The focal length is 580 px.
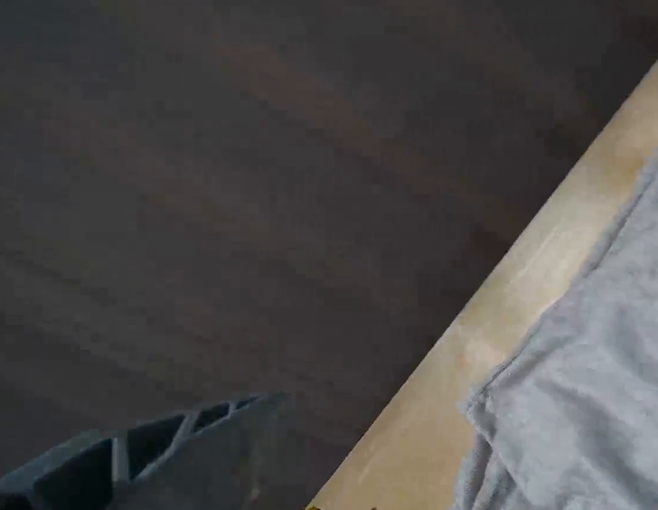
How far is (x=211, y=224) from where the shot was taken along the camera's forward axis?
3.451 ft

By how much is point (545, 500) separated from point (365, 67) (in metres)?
0.742

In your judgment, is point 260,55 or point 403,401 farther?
point 260,55

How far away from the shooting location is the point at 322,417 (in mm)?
1284

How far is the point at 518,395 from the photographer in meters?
0.337

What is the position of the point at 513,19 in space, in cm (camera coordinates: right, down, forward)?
(27.0, -36.7, 82.8)

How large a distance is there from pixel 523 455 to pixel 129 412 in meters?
1.129

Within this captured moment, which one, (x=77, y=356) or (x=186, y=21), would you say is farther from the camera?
(x=77, y=356)

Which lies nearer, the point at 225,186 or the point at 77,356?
the point at 225,186

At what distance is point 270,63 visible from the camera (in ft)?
2.945

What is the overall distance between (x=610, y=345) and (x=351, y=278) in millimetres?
821

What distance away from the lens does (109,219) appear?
3.464 feet

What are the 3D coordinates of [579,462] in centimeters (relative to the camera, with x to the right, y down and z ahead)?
(12.0, 10.6, 26.5)

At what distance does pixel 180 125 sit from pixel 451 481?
2.442ft

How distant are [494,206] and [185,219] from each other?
21.25 inches

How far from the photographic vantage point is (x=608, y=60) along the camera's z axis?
0.848 metres

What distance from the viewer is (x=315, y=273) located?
3.590ft

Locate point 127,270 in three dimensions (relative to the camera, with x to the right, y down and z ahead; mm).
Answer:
(-364, 29, 1107)

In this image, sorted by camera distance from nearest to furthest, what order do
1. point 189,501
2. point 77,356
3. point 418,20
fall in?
point 189,501 → point 418,20 → point 77,356

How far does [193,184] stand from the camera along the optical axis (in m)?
1.014

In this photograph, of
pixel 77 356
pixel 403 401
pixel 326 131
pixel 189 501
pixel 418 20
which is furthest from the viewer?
pixel 77 356

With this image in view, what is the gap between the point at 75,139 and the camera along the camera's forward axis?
983 mm

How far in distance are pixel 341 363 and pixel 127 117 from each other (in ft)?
1.996
